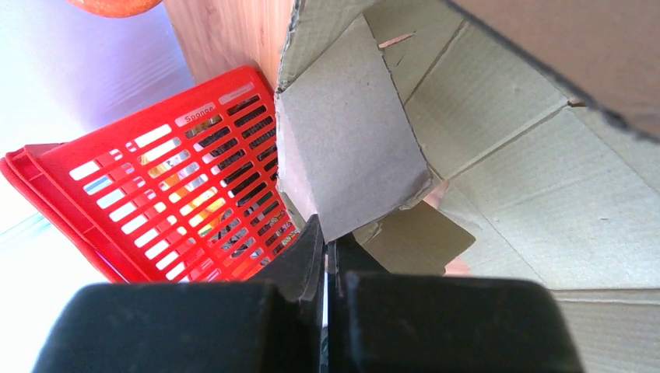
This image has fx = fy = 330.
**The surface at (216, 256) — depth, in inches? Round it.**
14 in

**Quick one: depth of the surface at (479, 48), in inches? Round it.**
6 in

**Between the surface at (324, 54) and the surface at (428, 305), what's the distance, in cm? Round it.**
11 cm

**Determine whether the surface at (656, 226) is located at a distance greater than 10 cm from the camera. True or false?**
true

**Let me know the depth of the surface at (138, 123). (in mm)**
307 mm

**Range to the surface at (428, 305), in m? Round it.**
0.03 m

